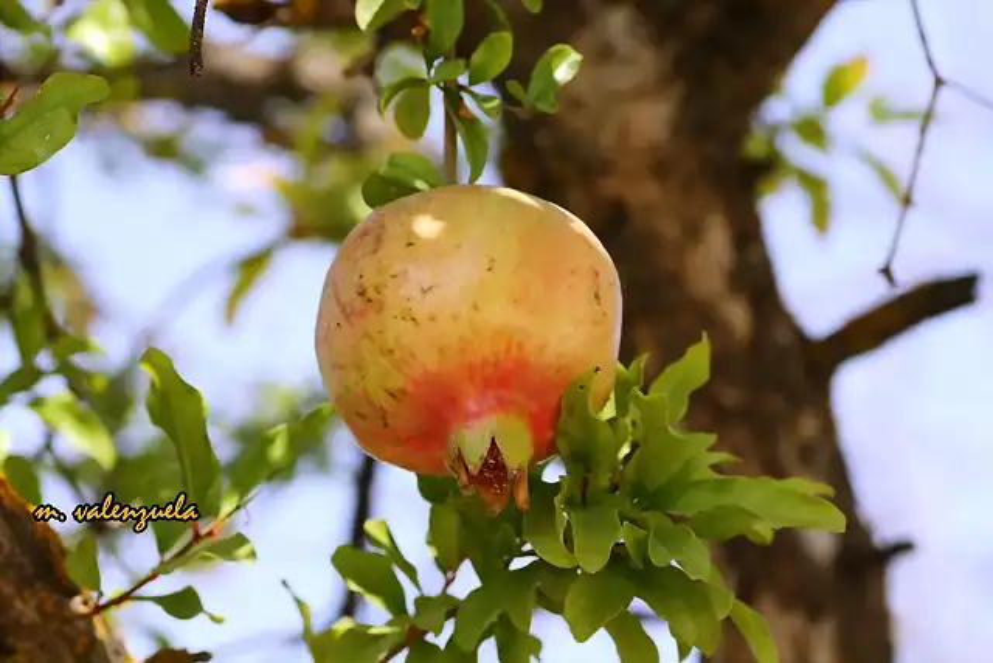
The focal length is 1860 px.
Can you tell whether the pomegranate is broader than 45 millimeters? Return a boolean.
=> True
Which would the camera see as farther away: the pomegranate or the thin branch at (894, 320)?
=> thin branch
How much is the width of the thin branch at (894, 320)? Measure in millimetres. Leave out the unit.
=> 13
need width of the fruit stem
Measure in millimetres. Leave out the unit.
=> 3
What's the z-distance of the fruit stem from the camera? Measure in millimetres. Leave out the unit.
=> 538
